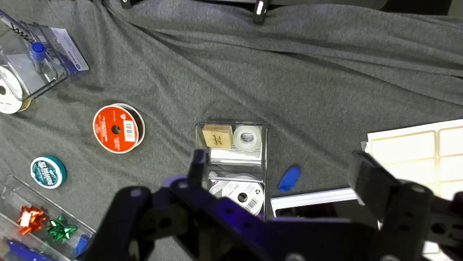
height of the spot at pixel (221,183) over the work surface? 2.5 cm.
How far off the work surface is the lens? 49.1 cm.
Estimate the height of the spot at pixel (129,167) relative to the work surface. 0.0 cm.
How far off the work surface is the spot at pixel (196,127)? 1.8 cm.
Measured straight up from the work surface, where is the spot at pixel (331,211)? 1.6 cm.
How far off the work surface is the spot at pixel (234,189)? 3.3 cm.
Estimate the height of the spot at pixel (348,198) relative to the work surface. 1.7 cm.
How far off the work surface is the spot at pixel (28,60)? 4.9 cm.
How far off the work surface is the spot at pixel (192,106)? 0.0 cm.
